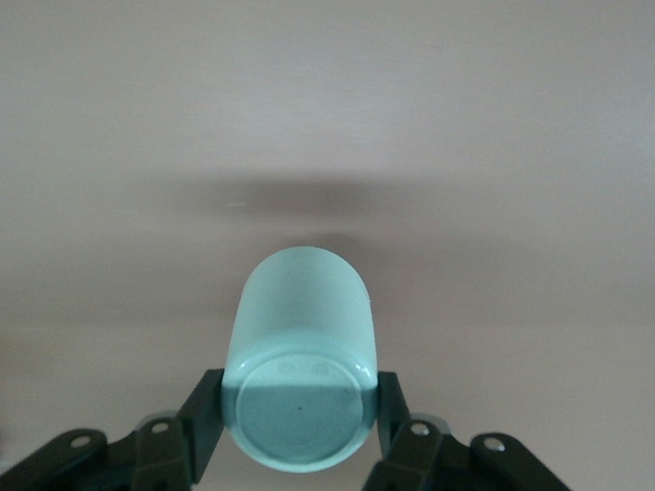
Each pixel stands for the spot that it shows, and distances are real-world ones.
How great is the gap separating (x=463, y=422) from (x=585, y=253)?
18.9cm

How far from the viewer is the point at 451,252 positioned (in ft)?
1.083

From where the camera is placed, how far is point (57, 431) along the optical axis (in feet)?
1.150

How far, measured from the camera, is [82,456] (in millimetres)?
100

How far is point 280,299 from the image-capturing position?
158 mm

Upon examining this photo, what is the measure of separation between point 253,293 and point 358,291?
0.050m

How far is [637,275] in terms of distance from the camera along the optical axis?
34.3 cm

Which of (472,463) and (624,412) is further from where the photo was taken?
(624,412)

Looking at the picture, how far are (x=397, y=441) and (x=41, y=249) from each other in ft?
1.070

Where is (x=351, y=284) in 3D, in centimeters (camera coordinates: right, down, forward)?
(1.0, 1.8, 18.8)

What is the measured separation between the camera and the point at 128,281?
1.058ft

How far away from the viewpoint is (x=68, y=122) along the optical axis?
292mm

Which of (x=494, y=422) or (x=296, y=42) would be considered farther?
(x=494, y=422)

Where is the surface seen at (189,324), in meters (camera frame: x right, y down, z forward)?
(-0.119, 0.066, 0.334)

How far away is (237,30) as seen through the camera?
0.283 metres

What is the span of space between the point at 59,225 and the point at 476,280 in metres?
0.342

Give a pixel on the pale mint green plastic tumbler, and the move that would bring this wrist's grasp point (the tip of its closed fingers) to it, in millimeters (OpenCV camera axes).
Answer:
[302,358], offset (2, -23, -34)

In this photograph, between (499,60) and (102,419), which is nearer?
(499,60)
